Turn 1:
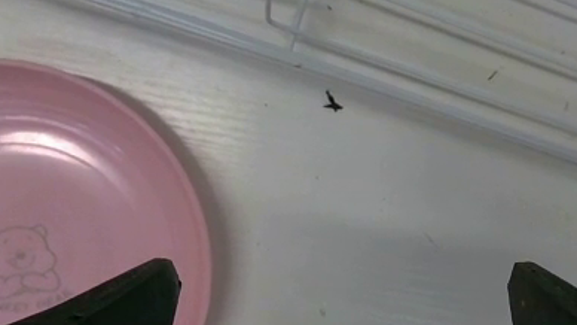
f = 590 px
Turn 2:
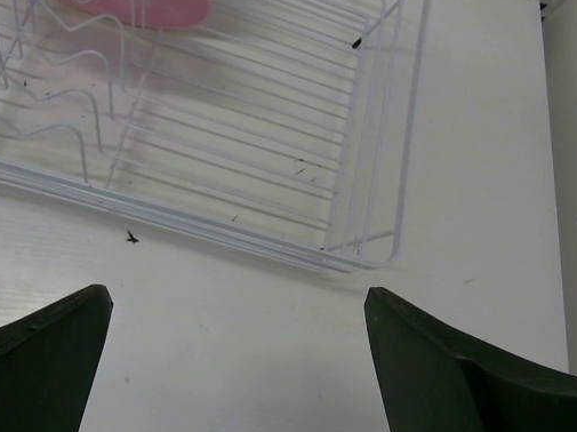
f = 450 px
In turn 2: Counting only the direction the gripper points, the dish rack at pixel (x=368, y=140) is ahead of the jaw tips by 0.29m.
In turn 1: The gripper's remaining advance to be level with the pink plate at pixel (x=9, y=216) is 0.10m.
